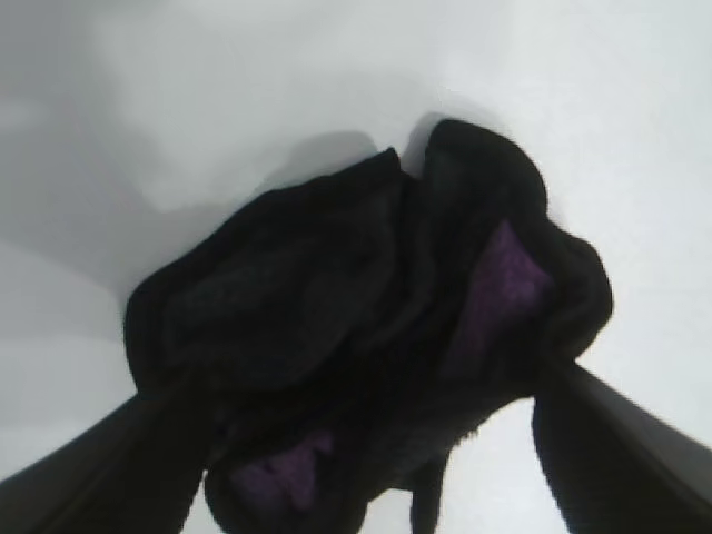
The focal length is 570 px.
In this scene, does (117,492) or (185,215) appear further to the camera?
(185,215)

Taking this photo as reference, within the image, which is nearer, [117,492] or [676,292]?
[117,492]

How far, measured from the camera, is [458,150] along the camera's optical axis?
147 millimetres

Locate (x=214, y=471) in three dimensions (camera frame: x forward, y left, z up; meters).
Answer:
(0.142, 0.036, -0.053)

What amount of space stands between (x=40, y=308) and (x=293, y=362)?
0.227 feet

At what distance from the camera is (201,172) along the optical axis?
0.148 meters

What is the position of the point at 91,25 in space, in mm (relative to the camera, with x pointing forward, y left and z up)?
(139, 65, 56)

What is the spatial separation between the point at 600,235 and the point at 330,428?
0.092 m

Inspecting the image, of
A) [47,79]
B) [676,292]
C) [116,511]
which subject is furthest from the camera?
[676,292]

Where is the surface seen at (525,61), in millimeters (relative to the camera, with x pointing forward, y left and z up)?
(152, -44, 51)

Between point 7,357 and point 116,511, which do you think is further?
point 7,357

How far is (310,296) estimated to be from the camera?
0.142m

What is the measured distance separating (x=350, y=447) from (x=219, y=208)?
2.76 inches

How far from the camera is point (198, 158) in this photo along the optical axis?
0.148 meters

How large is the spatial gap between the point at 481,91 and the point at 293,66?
0.163ft

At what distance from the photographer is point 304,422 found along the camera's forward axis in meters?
0.143

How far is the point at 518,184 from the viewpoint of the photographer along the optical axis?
0.147 meters

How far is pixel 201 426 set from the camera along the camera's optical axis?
0.116 m

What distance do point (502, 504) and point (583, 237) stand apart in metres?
0.084

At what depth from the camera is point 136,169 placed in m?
0.147

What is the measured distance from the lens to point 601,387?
10.2 centimetres

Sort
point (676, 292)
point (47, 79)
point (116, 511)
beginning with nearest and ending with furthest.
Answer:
point (116, 511) < point (47, 79) < point (676, 292)

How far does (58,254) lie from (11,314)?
21 mm
